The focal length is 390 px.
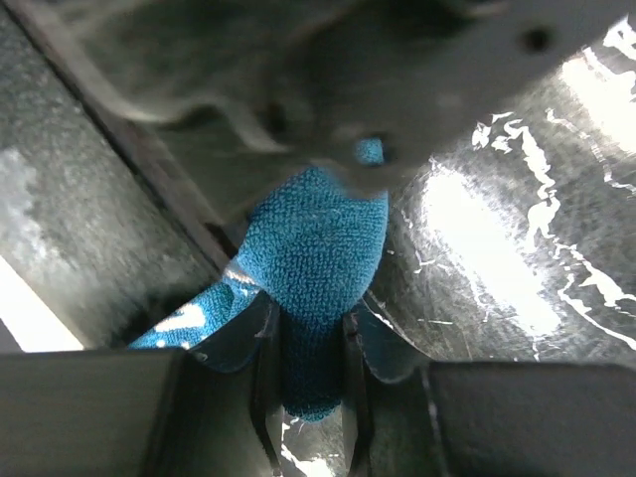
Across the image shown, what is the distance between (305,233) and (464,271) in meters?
0.09

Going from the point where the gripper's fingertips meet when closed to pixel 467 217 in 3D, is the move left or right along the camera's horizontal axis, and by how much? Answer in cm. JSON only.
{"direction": "right", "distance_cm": 6.4}

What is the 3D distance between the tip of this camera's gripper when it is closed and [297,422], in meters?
0.08

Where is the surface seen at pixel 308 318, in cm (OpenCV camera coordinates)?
(-0.3, 2.2, 11.2)

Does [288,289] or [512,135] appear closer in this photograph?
[288,289]

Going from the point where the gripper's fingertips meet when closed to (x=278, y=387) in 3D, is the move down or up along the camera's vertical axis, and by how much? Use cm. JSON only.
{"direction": "down", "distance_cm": 2.4}

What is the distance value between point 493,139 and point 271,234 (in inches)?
4.13

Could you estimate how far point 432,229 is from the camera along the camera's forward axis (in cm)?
16.6

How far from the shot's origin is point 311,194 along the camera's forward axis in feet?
0.35

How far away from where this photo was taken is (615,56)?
14.5cm

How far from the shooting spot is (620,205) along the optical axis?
0.15 m

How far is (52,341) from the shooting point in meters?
0.21

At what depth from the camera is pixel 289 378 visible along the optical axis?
117 mm

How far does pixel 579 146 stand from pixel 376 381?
0.460 feet

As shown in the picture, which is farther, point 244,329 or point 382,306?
point 382,306

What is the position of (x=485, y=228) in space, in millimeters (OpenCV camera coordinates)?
(70, -6, 162)

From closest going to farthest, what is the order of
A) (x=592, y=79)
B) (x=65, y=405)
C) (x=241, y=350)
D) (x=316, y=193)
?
(x=65, y=405) < (x=241, y=350) < (x=316, y=193) < (x=592, y=79)

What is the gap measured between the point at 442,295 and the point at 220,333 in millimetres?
109

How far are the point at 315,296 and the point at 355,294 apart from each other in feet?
0.04

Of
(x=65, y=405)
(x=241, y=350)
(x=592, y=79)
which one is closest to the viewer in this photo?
(x=65, y=405)

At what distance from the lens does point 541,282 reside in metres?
0.16

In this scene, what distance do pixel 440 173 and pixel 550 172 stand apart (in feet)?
0.14

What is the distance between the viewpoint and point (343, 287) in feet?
0.36

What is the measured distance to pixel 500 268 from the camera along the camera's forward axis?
0.16 meters

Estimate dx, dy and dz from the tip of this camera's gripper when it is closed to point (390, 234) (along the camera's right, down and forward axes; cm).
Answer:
(3.3, -2.3, 2.1)

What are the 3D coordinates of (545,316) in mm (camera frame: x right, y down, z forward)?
(96, 32, 163)
